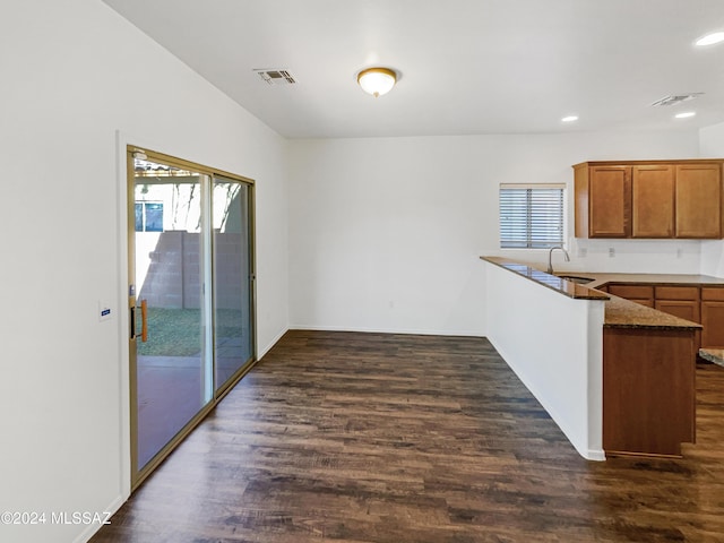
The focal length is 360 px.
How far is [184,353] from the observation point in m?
2.93

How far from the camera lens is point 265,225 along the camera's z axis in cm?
453

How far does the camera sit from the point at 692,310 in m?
4.19

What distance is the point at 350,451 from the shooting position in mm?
2543

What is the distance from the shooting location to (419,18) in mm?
2197

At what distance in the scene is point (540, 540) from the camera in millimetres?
1800

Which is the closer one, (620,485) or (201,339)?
(620,485)

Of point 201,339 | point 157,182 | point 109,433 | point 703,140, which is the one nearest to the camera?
point 109,433

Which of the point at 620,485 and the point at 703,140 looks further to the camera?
the point at 703,140

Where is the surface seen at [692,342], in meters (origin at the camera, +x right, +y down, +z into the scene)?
(2.17, 0.46, 2.35)

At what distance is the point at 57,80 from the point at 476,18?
2.29 metres

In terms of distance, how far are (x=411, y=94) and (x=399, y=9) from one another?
1.39 metres

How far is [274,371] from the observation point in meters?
3.99

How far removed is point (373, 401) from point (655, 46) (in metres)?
3.51

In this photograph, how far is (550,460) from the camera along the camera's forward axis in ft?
7.96

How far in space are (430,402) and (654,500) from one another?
1614 millimetres

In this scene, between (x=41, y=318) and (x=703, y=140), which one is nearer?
(x=41, y=318)

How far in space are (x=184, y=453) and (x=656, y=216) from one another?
571 centimetres

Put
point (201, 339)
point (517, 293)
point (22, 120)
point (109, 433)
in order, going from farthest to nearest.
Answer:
point (517, 293)
point (201, 339)
point (109, 433)
point (22, 120)

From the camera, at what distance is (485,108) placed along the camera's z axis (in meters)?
3.88

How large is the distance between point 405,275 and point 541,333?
93.3 inches

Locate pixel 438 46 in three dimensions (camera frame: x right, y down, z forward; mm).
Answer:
(541, -1590, 2537)

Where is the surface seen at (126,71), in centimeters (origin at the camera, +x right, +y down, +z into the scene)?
(-139, -118, 211)
